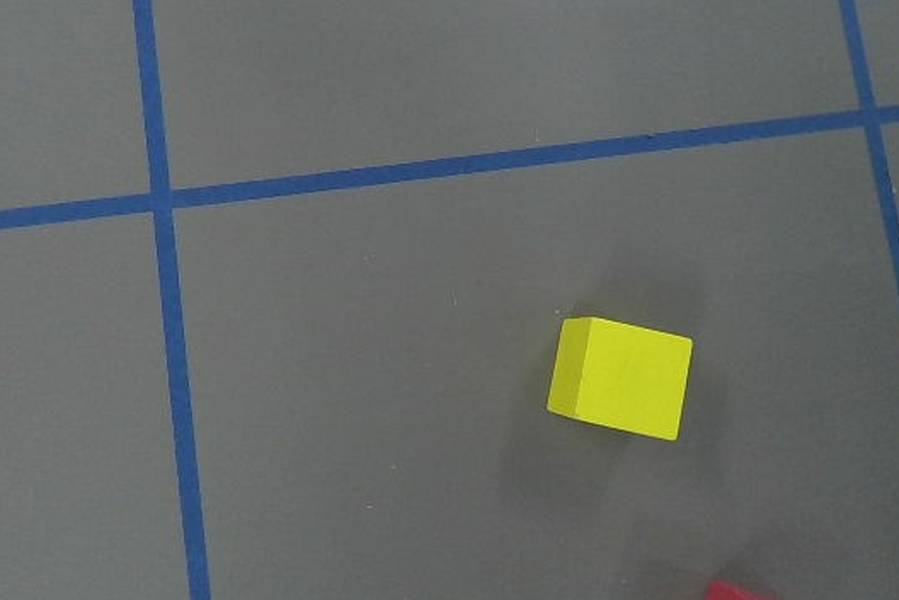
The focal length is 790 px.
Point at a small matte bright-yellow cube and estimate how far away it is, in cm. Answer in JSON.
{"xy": [620, 375], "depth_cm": 37.7}
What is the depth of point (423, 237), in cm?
42.3
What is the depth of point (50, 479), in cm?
38.7
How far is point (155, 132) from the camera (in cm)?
41.3
